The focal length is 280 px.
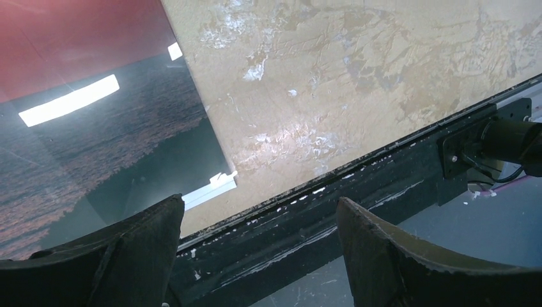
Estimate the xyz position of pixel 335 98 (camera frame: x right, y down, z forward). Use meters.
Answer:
(0.071, -0.068, 0.325)

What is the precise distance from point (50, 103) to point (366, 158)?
35.0 centimetres

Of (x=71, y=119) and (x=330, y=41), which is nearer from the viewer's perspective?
(x=71, y=119)

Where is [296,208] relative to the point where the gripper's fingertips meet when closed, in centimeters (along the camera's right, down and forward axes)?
(3.5, 4.2, 19.8)

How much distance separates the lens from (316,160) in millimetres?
335

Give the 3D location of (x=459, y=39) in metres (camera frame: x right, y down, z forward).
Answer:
(0.253, -0.159, 0.373)

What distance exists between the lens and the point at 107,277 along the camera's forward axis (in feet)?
0.255

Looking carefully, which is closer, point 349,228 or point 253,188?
point 349,228

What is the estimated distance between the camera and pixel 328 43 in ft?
1.000

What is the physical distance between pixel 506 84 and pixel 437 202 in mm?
216

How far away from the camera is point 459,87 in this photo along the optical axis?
0.394 metres

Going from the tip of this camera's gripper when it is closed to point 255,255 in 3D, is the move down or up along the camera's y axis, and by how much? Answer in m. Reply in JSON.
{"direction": "down", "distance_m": 0.099}

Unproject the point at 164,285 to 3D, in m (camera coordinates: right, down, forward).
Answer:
(-0.049, 0.057, 0.120)

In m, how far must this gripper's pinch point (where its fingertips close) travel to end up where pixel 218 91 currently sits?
0.162

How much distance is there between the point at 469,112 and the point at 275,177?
32.4cm

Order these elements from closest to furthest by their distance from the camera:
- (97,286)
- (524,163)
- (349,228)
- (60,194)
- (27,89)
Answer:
1. (97,286)
2. (349,228)
3. (27,89)
4. (60,194)
5. (524,163)

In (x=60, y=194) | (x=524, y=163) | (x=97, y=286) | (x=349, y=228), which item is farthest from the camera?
(x=524, y=163)

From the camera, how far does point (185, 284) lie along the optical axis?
0.315 m

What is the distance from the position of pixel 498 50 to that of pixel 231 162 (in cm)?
42.8

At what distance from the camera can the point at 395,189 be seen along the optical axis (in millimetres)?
398

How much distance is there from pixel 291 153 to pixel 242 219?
0.311ft

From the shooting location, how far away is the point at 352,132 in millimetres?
345

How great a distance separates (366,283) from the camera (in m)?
0.102

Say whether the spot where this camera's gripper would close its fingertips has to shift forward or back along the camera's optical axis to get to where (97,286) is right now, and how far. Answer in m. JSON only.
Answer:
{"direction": "back", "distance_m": 0.075}

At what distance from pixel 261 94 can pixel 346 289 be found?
31.2cm

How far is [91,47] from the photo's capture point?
0.228 metres

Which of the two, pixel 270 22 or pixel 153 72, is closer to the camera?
pixel 153 72
